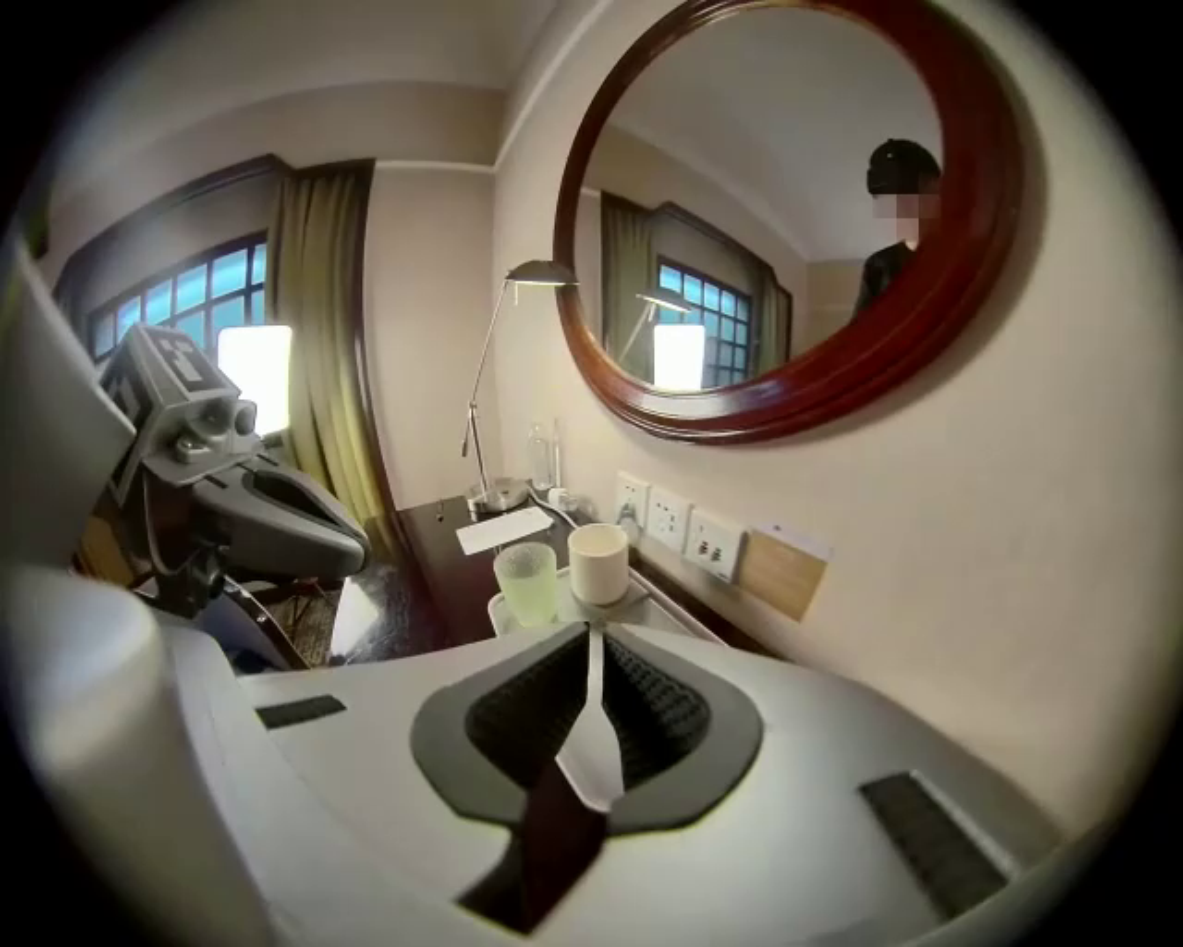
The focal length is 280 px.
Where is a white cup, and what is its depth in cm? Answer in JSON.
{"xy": [596, 561], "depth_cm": 35.2}
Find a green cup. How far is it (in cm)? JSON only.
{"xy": [527, 583], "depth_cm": 31.8}
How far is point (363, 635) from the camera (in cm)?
32.1
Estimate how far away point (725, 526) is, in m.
0.36
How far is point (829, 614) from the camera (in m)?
0.25
